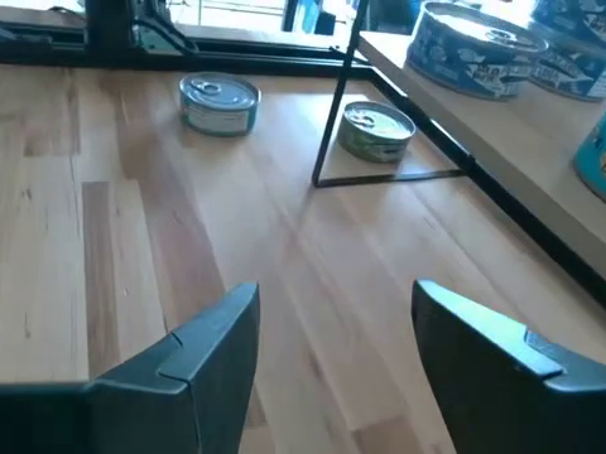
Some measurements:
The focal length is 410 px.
Query: Which has the larger depth value, the shelf leg at pixel (333, 115) or the board at pixel (573, 208)?
1. the board
2. the shelf leg
Result: 2. the shelf leg
Query: What depth would a depth sensor at the camera report for the spot at (92, 73)?
1. 68 cm
2. 47 cm
Result: 2. 47 cm
Query: Report the depth value at the table at pixel (182, 215).
1. 34 cm
2. 20 cm
Result: 1. 34 cm
Query: Using depth, how far is the spot at (465, 68) from the board at pixel (573, 208)?
1. 11 cm
2. 5 cm
3. 1 cm
4. 2 cm
Result: 1. 11 cm
Query: Which lies at a shorter distance from the camera: the spot at (186, 62) or the spot at (66, 251)?
1. the spot at (186, 62)
2. the spot at (66, 251)
Result: 2. the spot at (66, 251)
Query: Estimate how far from the lens the spot at (465, 68) is.
1. 13 cm
2. 25 cm
3. 47 cm
4. 89 cm
Result: 2. 25 cm
Query: Can you measure the table at pixel (182, 215) to the spot at (186, 62)?
1. 28 cm
2. 41 cm
Result: 1. 28 cm
